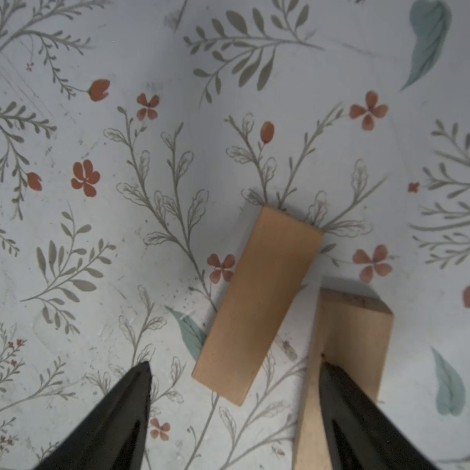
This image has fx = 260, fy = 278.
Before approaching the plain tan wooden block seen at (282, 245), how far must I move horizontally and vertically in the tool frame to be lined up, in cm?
1.5 cm to the right, then 3.9 cm up

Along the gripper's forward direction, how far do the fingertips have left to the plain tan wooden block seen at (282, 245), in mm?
24 mm

